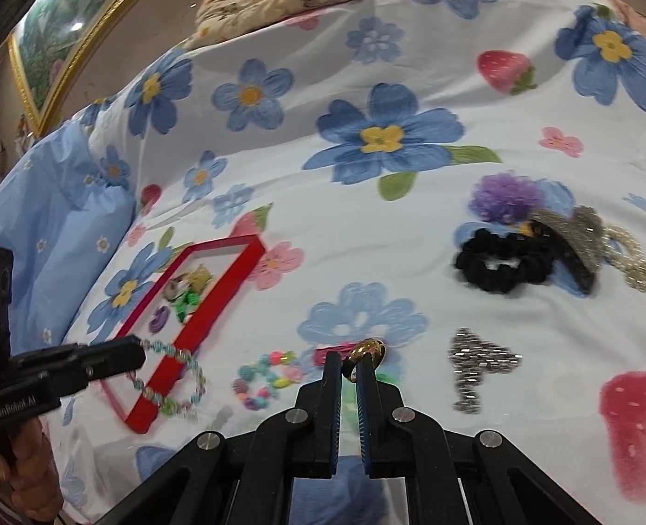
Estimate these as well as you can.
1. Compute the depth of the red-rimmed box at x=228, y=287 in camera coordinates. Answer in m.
Around 0.33 m.
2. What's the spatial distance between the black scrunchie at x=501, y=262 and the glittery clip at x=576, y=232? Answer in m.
Around 0.08 m.
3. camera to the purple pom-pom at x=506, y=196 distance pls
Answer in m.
Around 0.24 m.
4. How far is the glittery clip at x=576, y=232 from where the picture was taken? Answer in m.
Around 0.17 m.
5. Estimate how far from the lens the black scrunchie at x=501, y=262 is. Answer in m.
Around 0.20 m.
